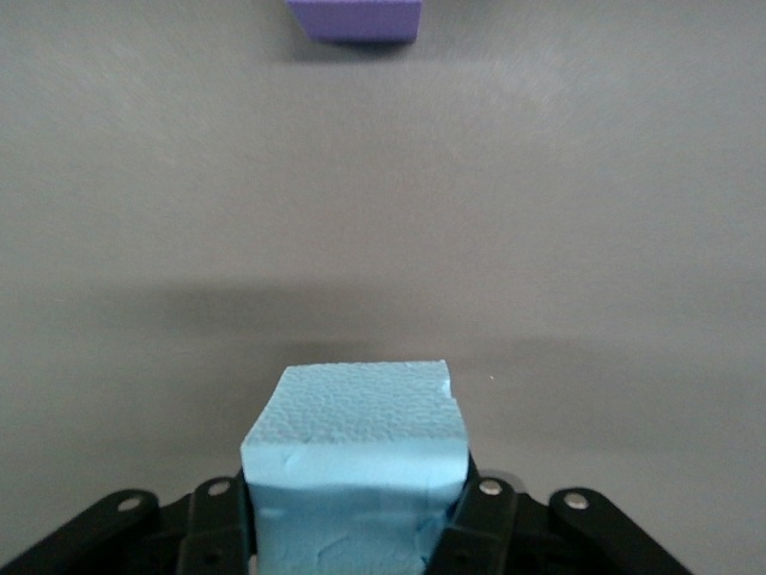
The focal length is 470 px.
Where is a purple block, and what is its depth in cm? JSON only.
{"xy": [356, 18], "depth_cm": 22.9}
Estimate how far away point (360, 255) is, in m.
0.283
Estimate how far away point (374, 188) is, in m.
0.275
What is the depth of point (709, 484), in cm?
31.5
